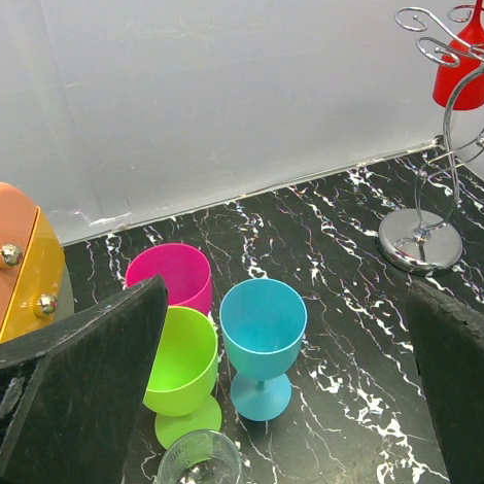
From the camera's view, which of the two is not the rightmost: the pink cup seen at column 180, row 264 or the blue cup seen at column 263, row 312? Answer: The pink cup.
Which side of the blue cup seen at column 263, row 312, right or left, should a spoon go if it must sit between the blue cup seen at column 263, row 312 and the green cup seen at column 178, row 341 in the picture? Answer: Left.
Suppose the green cup seen at column 178, row 341 stays put and the gripper edges right from the camera's view. Does the gap between them shrink? Answer: No.
